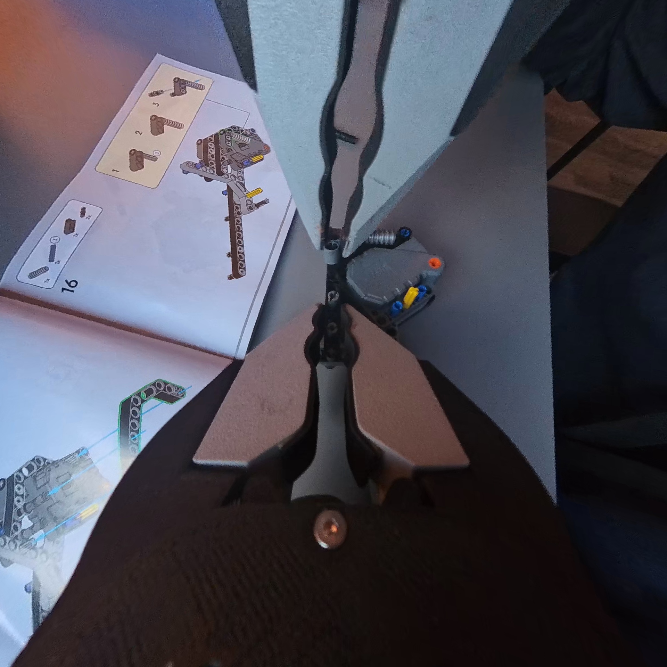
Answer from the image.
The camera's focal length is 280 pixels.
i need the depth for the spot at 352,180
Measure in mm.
I'd estimate 200 mm.
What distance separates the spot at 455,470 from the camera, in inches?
Estimated at 2.5 in.
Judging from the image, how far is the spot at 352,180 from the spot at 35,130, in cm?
It's about 19.8 cm.
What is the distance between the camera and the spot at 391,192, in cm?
Somewhere near 10.2 cm.
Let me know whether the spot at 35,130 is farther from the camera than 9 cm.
yep
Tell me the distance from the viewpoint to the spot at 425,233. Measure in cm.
Approximately 19.8 cm.
